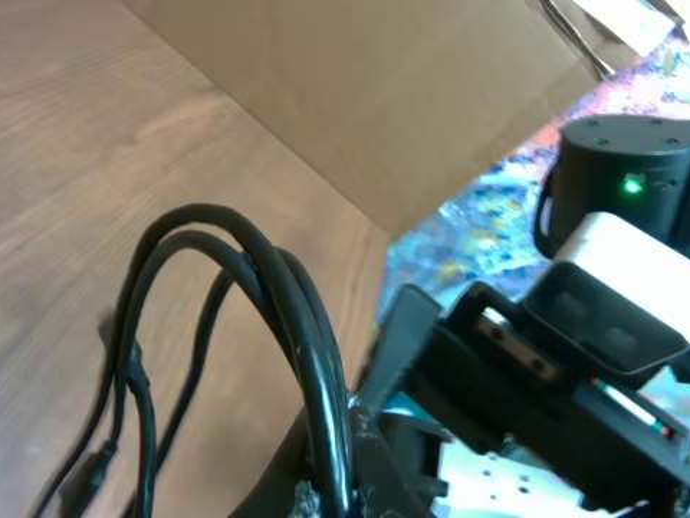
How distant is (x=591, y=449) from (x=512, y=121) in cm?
64.6

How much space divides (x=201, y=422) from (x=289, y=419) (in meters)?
0.106

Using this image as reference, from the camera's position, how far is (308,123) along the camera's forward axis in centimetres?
80.4

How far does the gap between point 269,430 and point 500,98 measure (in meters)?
0.579

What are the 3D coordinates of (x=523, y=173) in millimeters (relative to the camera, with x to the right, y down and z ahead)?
(304, -146, 796)

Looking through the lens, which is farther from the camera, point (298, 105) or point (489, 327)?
point (298, 105)

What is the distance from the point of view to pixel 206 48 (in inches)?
30.06

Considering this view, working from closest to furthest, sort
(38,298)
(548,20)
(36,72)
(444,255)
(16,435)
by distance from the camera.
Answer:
1. (16,435)
2. (38,298)
3. (36,72)
4. (548,20)
5. (444,255)

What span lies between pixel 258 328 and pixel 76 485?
24.8 centimetres

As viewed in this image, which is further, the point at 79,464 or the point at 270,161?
the point at 270,161

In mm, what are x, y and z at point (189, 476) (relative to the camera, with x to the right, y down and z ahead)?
(-139, 194, 412)

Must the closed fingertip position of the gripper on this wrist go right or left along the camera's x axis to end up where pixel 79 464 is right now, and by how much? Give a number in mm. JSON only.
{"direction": "left", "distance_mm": 207}

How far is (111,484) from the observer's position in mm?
369

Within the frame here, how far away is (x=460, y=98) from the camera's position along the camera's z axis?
72.9 cm

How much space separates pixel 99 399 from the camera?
389 millimetres

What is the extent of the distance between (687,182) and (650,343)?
0.105 m

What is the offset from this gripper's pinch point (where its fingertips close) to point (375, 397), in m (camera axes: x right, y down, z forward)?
(0.013, 0.017, 0.077)

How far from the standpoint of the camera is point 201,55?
0.772 meters

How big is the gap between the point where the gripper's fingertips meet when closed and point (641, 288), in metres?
0.096

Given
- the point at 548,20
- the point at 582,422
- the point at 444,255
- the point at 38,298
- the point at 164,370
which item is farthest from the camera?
the point at 444,255

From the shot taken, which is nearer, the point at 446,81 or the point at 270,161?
the point at 446,81

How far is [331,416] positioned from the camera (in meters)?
0.071

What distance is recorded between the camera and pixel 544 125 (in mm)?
726

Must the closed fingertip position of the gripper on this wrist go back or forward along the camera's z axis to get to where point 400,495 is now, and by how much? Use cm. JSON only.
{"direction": "back", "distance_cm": 3.7}

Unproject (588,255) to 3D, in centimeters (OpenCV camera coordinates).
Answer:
(7.3, -0.1, 13.9)

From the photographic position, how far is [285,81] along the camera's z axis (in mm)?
769

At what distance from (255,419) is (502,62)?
0.596m
